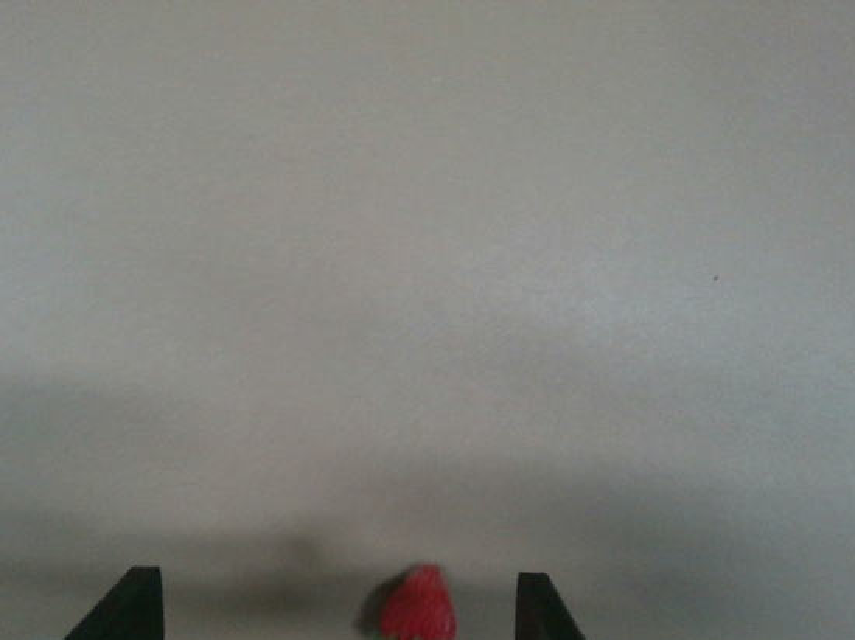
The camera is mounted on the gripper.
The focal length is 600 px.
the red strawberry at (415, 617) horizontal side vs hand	right
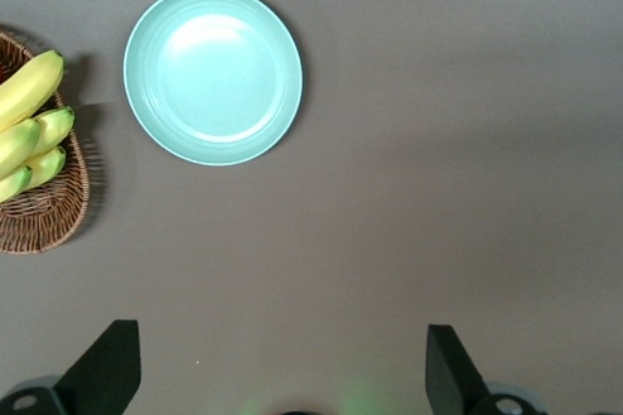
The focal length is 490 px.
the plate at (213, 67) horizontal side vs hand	left
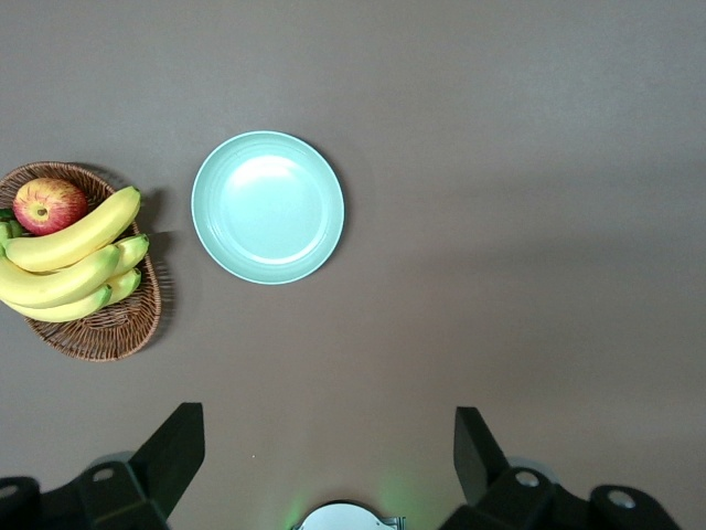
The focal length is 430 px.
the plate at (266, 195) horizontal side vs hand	left
